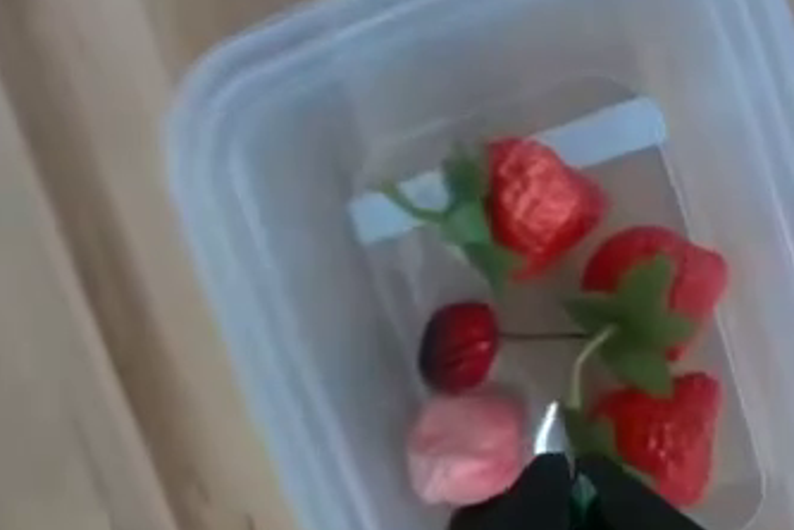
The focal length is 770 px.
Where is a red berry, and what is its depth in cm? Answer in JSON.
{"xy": [458, 342], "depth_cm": 19.2}
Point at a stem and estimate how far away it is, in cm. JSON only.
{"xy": [609, 330], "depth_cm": 18.5}
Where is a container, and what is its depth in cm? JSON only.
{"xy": [602, 27], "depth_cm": 19.1}
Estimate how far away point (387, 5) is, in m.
0.144
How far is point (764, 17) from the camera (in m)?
0.190
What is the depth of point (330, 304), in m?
0.205
